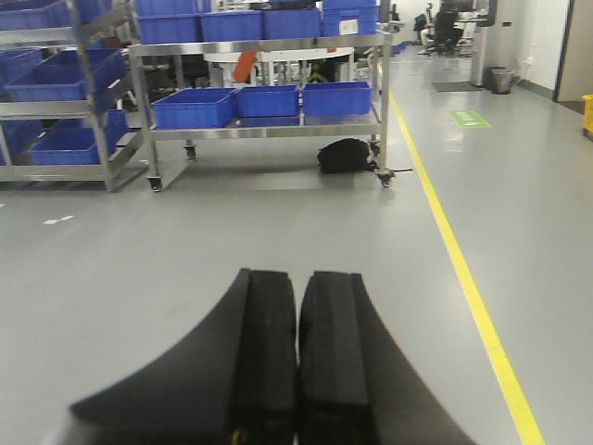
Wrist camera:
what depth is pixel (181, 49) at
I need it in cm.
250.3 centimetres

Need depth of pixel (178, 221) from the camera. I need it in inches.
94.3 inches

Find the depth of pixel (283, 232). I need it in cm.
221.6 centimetres

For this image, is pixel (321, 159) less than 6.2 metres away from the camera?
Yes

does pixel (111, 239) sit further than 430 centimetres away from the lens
No

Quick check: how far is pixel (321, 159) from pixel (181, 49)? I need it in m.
1.076 metres

